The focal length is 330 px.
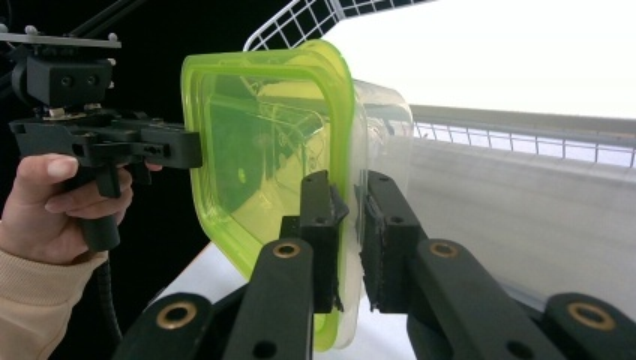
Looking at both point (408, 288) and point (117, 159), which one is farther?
point (117, 159)

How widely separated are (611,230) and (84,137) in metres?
0.41

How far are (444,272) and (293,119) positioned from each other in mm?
125

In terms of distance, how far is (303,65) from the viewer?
10.9 cm

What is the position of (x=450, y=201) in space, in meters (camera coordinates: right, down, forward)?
(0.152, 0.025, 0.371)

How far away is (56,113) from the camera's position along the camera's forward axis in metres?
0.23

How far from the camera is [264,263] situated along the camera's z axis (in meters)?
0.07

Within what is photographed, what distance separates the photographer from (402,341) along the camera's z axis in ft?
1.00

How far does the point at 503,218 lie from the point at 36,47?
1.363ft

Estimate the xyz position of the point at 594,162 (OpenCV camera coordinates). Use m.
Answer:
(0.274, -0.017, 0.320)

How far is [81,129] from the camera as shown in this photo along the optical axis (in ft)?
0.72

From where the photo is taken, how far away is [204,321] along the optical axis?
5.3 centimetres

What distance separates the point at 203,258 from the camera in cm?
53.9

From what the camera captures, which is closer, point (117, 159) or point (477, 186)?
point (117, 159)

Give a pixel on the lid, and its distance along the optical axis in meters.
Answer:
[263,150], 0.192 meters

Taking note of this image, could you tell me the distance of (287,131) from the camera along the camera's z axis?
17.5 centimetres

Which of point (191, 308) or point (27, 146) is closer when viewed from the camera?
point (191, 308)

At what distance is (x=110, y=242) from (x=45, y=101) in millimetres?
118
